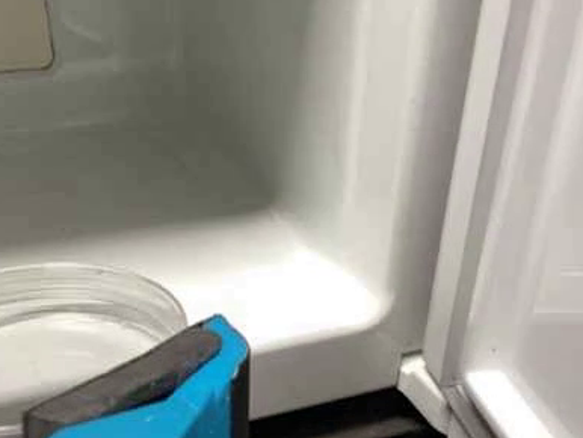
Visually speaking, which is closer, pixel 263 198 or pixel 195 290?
pixel 195 290

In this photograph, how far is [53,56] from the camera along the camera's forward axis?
1.490 ft

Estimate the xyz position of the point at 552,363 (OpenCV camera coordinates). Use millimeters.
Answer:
(72, 41, 197)

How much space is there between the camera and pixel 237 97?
1.368 ft

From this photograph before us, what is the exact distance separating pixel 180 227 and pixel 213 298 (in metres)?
0.082

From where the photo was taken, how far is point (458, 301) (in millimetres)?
241

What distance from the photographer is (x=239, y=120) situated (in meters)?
0.420

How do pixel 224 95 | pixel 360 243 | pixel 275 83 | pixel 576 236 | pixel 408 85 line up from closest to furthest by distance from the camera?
pixel 576 236 < pixel 408 85 < pixel 360 243 < pixel 275 83 < pixel 224 95

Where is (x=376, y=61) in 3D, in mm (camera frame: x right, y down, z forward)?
(31, -57, 260)

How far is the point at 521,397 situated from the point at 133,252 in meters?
0.199

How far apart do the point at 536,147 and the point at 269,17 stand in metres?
0.195

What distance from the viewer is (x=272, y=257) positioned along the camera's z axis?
13.24 inches

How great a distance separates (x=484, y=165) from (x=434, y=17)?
50 millimetres

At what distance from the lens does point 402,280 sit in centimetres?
26.9

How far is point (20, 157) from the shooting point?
460mm

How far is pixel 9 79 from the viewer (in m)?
0.448

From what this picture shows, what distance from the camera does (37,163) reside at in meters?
0.449

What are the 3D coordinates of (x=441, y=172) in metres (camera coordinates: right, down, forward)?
(0.052, -0.016, 0.247)

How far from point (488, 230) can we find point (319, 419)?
11.8cm

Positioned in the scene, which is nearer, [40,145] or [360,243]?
[360,243]

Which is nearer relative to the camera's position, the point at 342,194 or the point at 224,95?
the point at 342,194

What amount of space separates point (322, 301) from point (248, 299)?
0.106 ft

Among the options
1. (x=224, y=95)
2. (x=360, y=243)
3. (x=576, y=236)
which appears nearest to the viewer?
(x=576, y=236)
